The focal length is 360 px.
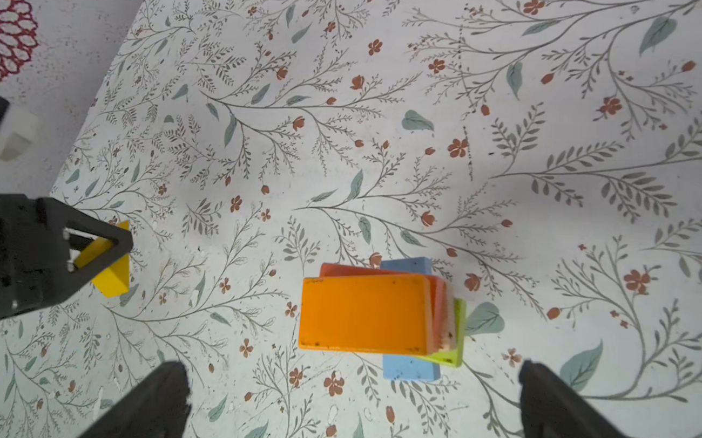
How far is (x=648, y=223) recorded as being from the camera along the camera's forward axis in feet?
0.747

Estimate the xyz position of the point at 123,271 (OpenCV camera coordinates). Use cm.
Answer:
(-19.3, 4.0, 31.5)

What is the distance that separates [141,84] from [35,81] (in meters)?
0.206

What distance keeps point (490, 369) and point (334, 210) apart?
16.9 centimetres

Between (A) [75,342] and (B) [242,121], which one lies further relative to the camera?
(A) [75,342]

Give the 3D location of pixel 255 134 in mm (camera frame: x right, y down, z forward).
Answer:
(-108, -91, 403)

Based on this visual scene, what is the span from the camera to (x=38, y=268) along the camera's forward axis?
0.222m

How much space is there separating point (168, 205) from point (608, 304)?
43.8 cm

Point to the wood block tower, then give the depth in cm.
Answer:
[372,311], 15.6 cm

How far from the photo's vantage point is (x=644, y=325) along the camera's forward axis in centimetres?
22.0

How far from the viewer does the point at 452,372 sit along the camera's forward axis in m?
0.260

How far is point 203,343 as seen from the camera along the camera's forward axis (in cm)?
36.3

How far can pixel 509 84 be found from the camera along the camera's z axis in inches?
11.28

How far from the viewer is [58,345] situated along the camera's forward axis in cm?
46.1

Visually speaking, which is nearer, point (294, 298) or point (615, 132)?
point (615, 132)

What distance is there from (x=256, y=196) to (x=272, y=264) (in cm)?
7.4

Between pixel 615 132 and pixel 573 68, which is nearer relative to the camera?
pixel 615 132

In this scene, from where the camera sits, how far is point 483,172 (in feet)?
0.921
